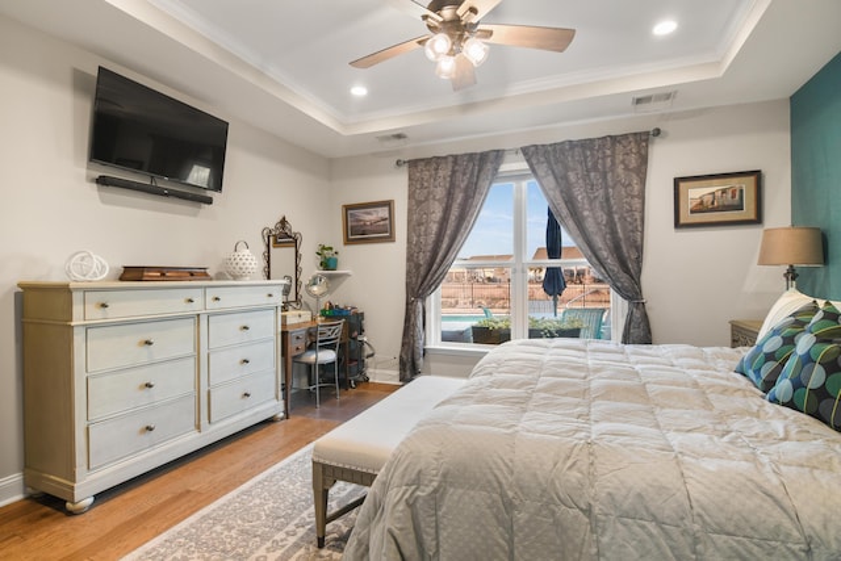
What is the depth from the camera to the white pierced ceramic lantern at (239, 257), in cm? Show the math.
Edges: (241, 240), (241, 280)
True span parallel to the image plane: about 32.4 cm
Apparent span = 280 - 240 = 40 px
Focal length: about 400 px
Depth = focal length * true span / apparent span = 400 * 32.4 / 40 = 324.0 cm
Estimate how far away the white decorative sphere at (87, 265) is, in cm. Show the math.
Edges: (65, 265), (109, 265)
True span parallel to the image plane: about 25.9 cm
Apparent span = 109 - 65 = 44 px
Depth = focal length * true span / apparent span = 400 * 25.9 / 44 = 235.5 cm
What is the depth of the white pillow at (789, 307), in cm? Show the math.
Edges: (755, 340), (825, 300)
True span parallel to the image plane: about 42.6 cm
Apparent span = sqrt((825 - 755)^2 + (340 - 300)^2) = 81 px
Depth = focal length * true span / apparent span = 400 * 42.6 / 81 = 210.4 cm
